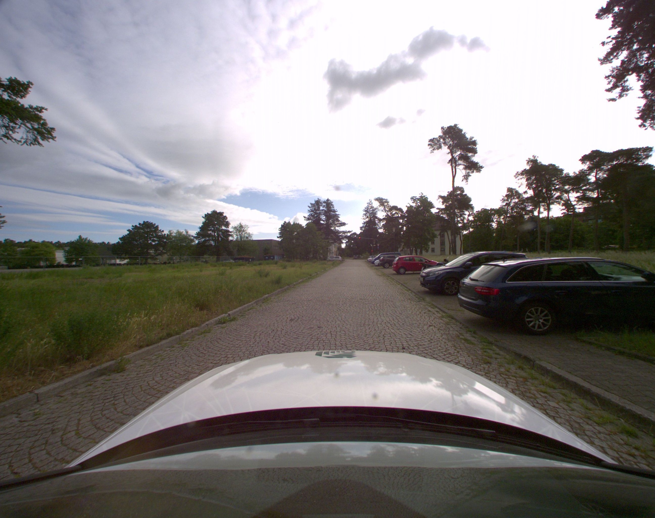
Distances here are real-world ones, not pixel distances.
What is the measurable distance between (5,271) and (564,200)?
83724 millimetres

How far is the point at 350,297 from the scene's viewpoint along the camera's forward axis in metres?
8.85

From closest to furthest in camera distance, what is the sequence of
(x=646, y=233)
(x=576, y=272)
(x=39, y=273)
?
(x=576, y=272) → (x=39, y=273) → (x=646, y=233)

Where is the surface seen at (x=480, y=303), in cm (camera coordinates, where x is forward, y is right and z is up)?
(500, 302, -92)

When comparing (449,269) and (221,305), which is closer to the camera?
(221,305)

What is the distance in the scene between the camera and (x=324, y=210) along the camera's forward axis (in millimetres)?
79856

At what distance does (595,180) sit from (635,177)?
713 cm

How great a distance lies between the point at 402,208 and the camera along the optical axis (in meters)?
61.5

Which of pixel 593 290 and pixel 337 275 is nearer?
pixel 593 290

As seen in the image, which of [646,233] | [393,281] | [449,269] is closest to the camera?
[449,269]

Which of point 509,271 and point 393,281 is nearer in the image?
point 509,271

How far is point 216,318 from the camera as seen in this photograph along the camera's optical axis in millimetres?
6469

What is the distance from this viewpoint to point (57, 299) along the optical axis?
6.08 meters

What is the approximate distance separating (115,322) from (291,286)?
9650 mm

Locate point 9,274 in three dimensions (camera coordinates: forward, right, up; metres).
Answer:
(18.17, -23.93, -1.27)

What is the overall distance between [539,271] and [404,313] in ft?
9.81

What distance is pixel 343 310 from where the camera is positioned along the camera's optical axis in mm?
7027

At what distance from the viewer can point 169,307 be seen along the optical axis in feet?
20.2

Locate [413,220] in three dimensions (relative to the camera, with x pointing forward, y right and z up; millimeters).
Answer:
(59860, 19948, 8953)

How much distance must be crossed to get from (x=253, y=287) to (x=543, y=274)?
31.3 feet

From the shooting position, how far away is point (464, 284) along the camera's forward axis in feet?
18.7

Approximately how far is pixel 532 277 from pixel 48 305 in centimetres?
1079

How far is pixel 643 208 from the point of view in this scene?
39466 mm
